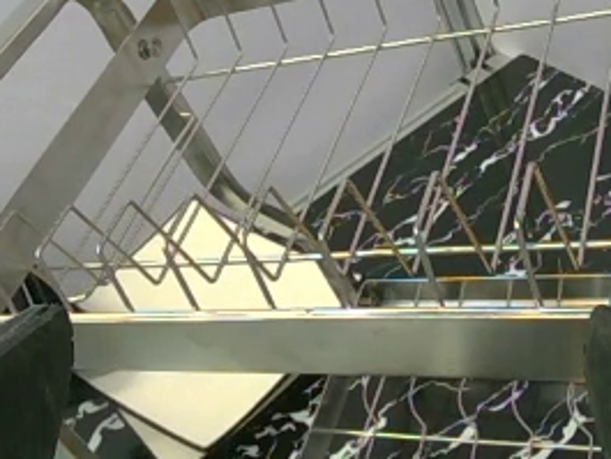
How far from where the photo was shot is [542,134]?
871mm

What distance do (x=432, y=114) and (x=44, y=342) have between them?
892 millimetres

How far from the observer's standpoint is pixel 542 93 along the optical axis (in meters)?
0.915

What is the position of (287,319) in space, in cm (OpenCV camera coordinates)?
(-0.6, 2.8, 28.2)

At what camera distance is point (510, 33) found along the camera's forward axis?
98.4cm

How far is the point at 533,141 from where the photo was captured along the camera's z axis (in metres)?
0.867

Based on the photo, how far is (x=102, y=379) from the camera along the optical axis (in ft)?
2.785

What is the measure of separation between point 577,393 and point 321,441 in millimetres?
201

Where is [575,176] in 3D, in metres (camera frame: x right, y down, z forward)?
(0.245, -0.048, 0.810)

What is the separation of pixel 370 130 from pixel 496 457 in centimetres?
49.2

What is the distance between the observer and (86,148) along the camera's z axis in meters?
0.450

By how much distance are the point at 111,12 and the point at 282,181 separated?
54.4 cm

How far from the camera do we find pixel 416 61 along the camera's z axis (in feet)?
3.378

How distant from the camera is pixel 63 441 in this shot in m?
0.432

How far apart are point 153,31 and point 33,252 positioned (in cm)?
15.8

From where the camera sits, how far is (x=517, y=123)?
897mm

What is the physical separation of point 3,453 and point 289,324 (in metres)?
0.167

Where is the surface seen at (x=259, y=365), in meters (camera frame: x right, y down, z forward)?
(-0.015, 0.045, 0.306)
